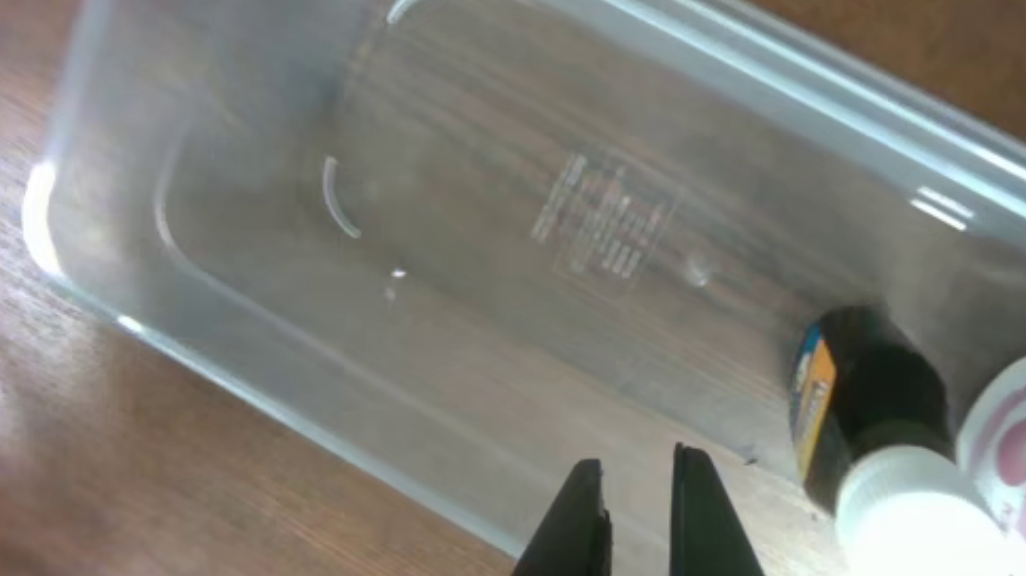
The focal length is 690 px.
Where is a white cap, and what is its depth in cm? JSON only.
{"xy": [920, 536], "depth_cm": 14.6}
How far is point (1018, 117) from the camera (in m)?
0.23
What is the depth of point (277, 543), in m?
0.28
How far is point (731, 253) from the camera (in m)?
0.24
